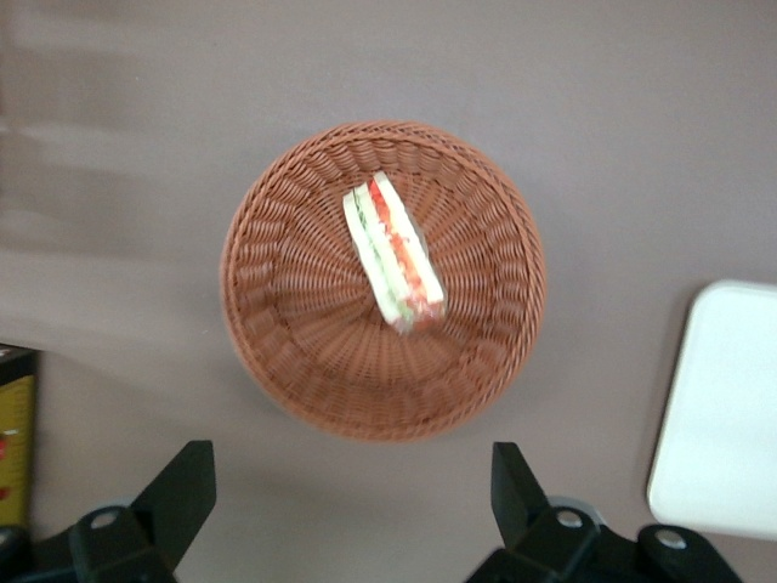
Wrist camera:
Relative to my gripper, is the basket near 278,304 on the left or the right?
Left
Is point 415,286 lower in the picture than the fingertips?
No
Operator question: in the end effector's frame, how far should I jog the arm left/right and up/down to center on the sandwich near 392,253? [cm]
Right: 1.4 cm, up: 5.2 cm
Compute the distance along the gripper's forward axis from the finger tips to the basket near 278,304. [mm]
314 mm
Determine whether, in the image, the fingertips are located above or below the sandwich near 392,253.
Below
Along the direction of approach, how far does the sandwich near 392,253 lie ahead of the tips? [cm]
22.1 cm
